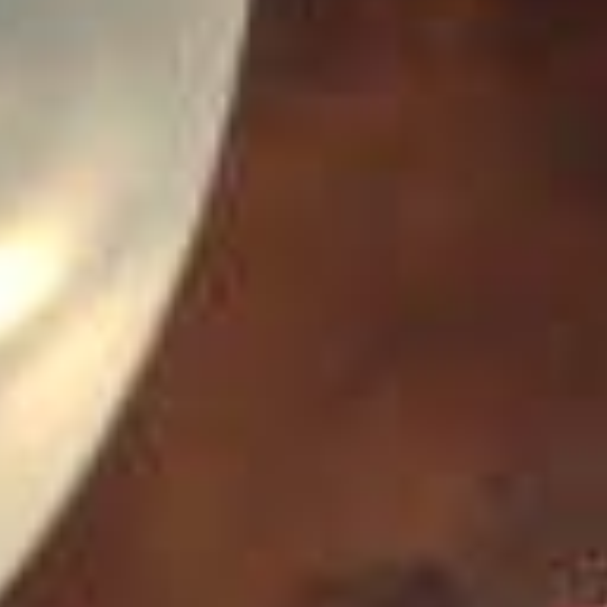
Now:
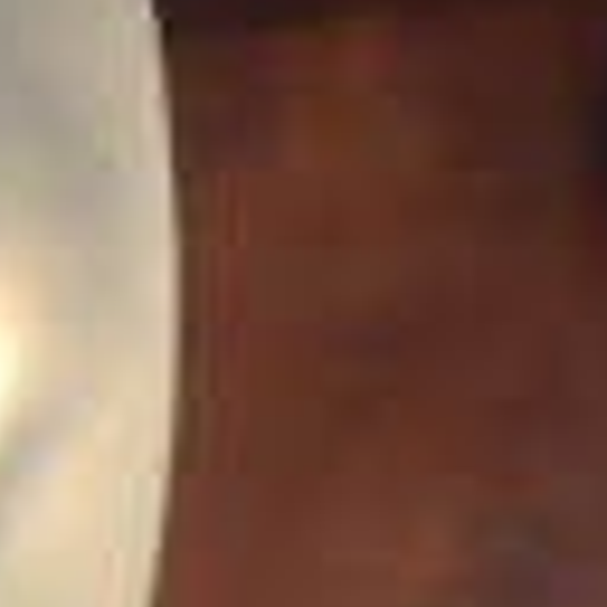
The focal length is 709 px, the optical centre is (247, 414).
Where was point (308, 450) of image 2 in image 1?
[345, 376]
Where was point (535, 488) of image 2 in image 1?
[558, 462]
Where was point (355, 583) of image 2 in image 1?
[370, 515]
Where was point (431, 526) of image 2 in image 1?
[451, 476]
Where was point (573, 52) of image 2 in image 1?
out of view
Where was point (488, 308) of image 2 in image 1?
[537, 275]
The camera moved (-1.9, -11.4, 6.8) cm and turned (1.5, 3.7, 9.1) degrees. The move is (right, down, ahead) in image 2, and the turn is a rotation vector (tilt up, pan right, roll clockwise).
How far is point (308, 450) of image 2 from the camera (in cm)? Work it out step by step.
Match in image 1: (345, 376)
Lens distortion: small
Without the rotation = (345, 376) rotated by (-1.5, -3.7, -9.1) degrees = (293, 383)
Shift in y = 383 - 450 = -67 px
Pixels from centre = 383 - 414 = -31 px
Depth = (focal length * move down - pixels from centre * move ahead) / shift = (709 * (-11.4) - (-31) * 6.8) / (-67) = (-8082.6 - (-210.8)) / (-67) = -7871.8 / (-67) = 117.5 cm
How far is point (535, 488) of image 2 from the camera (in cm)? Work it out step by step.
Match in image 1: (558, 462)
Lens distortion: too large to triangulate
Estimated depth ≈ 145.5 cm
